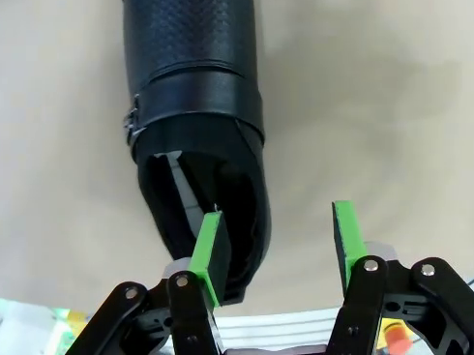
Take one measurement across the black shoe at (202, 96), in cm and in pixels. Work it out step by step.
Physical size ≈ 6.6 cm
Edge pixels: (134, 101), (258, 92)
Apparent size = √((258 − 134)² + (101 − 92)²) = 124 px
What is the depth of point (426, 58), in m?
0.249
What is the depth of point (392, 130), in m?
0.267
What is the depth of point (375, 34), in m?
0.242
